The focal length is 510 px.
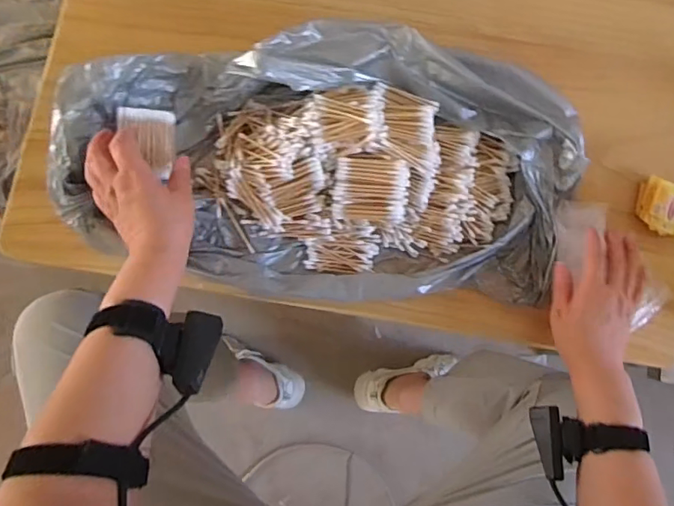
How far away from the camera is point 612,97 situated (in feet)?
2.048

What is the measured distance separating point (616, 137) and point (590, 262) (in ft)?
0.662

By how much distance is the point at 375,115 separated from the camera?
20.81 inches

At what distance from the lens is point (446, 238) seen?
0.562 m

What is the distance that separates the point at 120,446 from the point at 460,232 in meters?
0.384

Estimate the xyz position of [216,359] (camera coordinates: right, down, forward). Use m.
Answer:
(-0.190, 0.173, 0.834)

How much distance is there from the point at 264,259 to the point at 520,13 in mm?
462

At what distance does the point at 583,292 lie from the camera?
0.512m

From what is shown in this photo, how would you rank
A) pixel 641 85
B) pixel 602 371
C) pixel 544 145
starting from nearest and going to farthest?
pixel 602 371 → pixel 544 145 → pixel 641 85

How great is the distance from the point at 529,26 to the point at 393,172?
306 millimetres

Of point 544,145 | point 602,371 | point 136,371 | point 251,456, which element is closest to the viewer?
point 136,371

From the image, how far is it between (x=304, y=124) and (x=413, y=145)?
0.116m

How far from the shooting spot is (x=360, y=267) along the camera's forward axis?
0.571 meters

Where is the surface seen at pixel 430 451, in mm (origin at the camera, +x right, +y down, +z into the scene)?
(197, 418, 1031)

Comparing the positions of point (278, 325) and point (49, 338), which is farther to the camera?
point (278, 325)

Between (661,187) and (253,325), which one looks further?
(253,325)

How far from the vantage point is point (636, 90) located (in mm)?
619

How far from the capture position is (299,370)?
108.8 cm

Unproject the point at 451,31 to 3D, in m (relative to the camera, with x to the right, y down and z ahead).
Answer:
(0.149, -0.283, 0.650)

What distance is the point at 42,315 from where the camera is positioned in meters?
0.636

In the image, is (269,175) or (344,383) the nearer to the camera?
(269,175)

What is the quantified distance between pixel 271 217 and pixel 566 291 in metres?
0.328

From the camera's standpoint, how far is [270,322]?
1.086 metres
